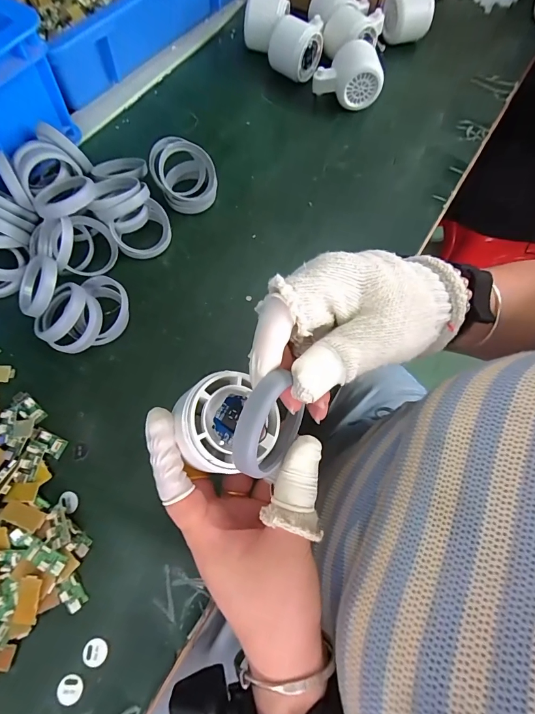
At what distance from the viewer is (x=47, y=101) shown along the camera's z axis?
0.386m

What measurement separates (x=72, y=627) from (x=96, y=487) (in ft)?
0.315

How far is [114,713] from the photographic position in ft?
0.824

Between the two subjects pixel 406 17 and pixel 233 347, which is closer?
pixel 233 347

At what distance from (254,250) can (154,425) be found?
0.253 metres

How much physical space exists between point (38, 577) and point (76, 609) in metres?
0.036

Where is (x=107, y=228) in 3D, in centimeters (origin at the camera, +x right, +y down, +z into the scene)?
(-16.6, -13.3, 37.7)

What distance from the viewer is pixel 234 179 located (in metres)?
0.440

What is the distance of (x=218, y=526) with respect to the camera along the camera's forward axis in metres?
0.203

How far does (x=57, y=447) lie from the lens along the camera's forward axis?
0.994ft

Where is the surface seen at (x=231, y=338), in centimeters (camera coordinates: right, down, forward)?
(-3.6, -1.9, 36.7)

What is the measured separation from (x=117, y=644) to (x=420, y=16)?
2.682 feet

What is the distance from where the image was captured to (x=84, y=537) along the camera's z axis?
0.284 meters

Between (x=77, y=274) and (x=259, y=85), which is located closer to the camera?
(x=77, y=274)

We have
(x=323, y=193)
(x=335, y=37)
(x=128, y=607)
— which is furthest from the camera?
(x=335, y=37)

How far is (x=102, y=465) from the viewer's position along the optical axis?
306 millimetres

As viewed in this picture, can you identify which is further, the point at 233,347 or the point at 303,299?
the point at 233,347

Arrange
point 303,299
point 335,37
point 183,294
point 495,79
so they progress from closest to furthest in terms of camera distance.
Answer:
1. point 303,299
2. point 183,294
3. point 335,37
4. point 495,79

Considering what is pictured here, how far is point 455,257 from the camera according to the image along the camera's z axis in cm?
95.2

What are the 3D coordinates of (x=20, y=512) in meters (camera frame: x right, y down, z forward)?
(-0.194, 0.122, 0.286)

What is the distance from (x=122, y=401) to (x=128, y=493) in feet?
0.264

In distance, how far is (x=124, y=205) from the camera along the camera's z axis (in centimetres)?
36.3

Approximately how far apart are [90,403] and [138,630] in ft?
0.598
